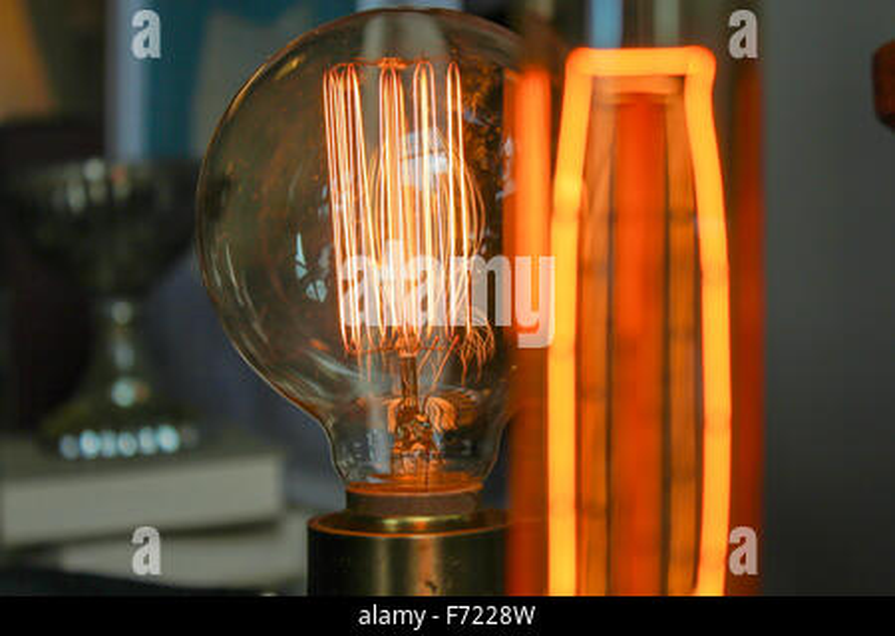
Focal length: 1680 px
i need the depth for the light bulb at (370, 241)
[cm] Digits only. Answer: 36.4
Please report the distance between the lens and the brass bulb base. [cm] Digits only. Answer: 35.3
